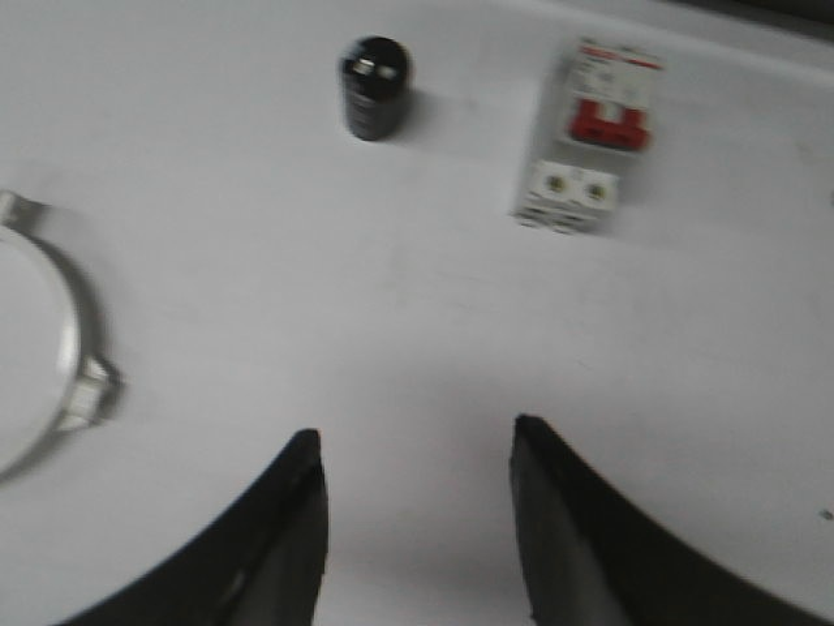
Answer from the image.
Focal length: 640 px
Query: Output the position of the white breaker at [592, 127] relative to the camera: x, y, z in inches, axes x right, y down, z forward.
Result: (2.7, -2.6, 9.9)
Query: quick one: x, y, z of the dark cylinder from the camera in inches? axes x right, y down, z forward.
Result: (-0.6, -3.8, 10.7)
